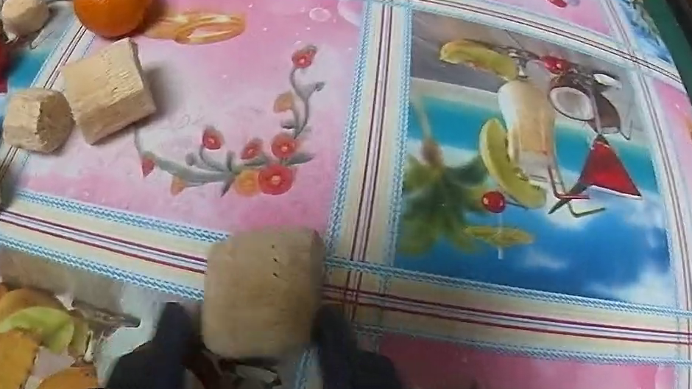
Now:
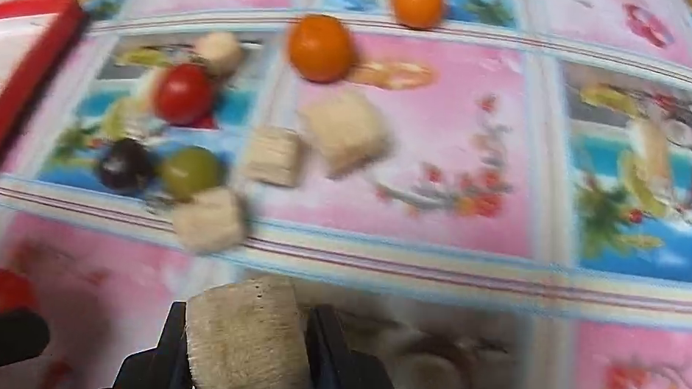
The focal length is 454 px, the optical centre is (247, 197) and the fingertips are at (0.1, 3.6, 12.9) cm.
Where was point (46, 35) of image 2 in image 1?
out of view
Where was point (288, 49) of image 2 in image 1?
[75, 3]
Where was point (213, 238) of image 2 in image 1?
out of view
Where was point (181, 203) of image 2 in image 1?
out of view
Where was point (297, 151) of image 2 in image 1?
[46, 113]
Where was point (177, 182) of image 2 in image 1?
out of view
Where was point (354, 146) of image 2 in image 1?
[109, 106]
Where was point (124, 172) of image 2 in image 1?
out of view
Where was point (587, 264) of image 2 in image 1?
[407, 262]
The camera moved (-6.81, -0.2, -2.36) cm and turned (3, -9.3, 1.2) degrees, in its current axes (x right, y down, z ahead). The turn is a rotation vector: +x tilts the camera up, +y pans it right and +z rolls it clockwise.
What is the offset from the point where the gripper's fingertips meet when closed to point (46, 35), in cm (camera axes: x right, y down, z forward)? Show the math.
Same point in image 1: out of view, so can't triangulate
Depth ≈ 28.3 cm
Right of the camera ≈ -14.2 cm
Down from the camera ≈ -11.4 cm
From the fingertips = (right, down, depth) − fingertips = (-14.2, -11.4, 28.3) − (0.1, 3.6, 12.9) = (-14.3, -15.0, 15.4) cm
Between the fingers? no
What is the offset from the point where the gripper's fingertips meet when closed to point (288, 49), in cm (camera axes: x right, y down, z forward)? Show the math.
Same point in image 1: (75, 3)
Lens distortion: too large to triangulate
Depth ≈ 22.0 cm
Right of the camera ≈ 2.1 cm
Down from the camera ≈ -7.5 cm
From the fingertips = (right, down, depth) − fingertips = (2.1, -7.5, 22.0) − (0.1, 3.6, 12.9) = (2.0, -11.1, 9.1) cm
Between the fingers? no
